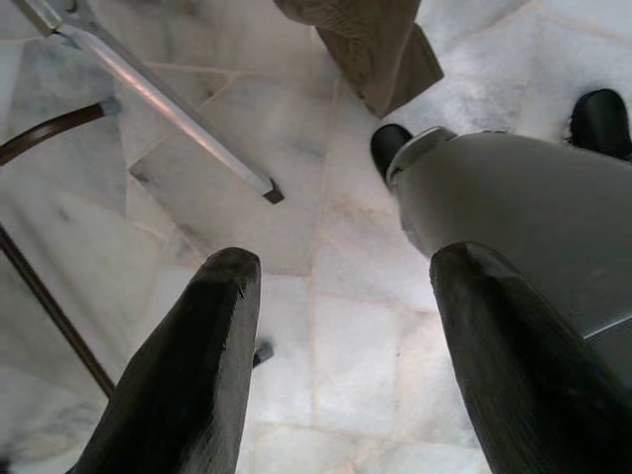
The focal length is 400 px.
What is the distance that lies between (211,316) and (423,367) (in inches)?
26.52

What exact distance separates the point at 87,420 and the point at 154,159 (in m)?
0.560

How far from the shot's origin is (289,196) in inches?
24.82

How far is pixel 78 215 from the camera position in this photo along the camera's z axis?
67.2cm

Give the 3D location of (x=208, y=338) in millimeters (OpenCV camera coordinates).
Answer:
(-18, 16, 63)

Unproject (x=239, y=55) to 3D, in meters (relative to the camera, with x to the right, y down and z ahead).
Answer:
(-0.121, -0.265, 0.589)

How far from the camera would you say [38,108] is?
2.081 feet

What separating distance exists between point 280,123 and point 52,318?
433 mm

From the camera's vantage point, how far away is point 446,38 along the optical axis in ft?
1.835

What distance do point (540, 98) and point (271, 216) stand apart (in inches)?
16.91

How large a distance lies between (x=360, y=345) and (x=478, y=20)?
520 mm

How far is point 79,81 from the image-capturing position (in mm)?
619

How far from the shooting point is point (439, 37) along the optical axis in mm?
560

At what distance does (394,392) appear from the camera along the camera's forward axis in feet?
2.279

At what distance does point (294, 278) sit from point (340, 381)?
20.2 centimetres

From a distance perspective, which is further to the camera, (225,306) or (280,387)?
(280,387)

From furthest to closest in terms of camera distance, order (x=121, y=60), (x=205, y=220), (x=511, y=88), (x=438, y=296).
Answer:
(x=205, y=220), (x=511, y=88), (x=121, y=60), (x=438, y=296)

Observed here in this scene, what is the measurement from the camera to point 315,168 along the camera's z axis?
2.026 ft

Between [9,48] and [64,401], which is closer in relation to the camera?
[9,48]

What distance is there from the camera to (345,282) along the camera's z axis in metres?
0.655

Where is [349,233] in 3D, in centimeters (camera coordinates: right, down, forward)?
(4.4, -0.4, 63.6)

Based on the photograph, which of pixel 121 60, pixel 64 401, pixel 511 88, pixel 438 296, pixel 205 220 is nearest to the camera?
pixel 438 296

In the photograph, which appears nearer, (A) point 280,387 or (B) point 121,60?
(B) point 121,60
